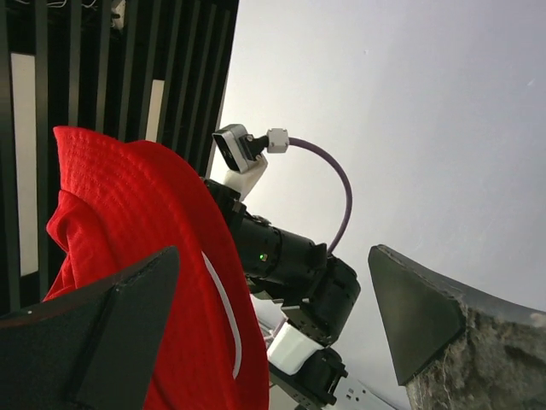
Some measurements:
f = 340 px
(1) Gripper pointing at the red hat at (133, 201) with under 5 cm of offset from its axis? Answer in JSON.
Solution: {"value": false}
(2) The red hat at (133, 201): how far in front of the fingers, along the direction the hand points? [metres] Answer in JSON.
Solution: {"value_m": 0.060}
